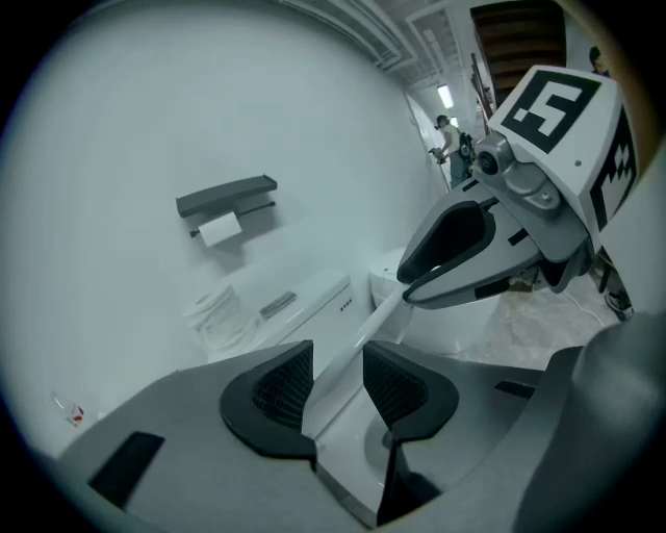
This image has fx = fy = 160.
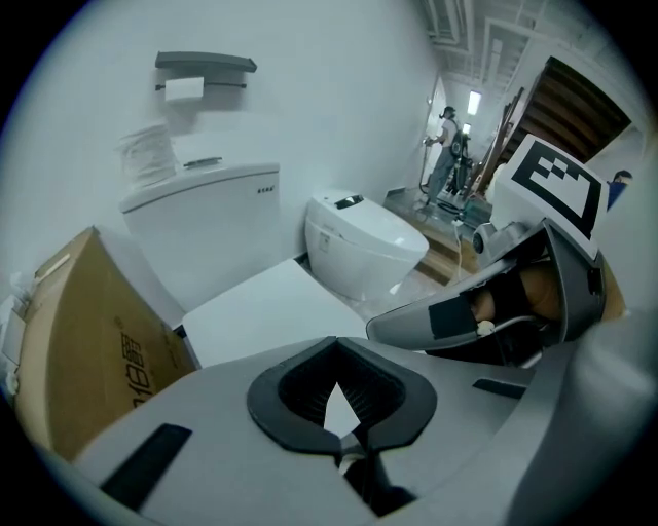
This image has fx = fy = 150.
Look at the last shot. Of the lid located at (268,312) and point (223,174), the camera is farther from the lid located at (268,312).
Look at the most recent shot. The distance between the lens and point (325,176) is 0.86 m.
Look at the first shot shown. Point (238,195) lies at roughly 0.37 m from the camera.
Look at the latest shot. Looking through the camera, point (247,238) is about 0.37 m away.
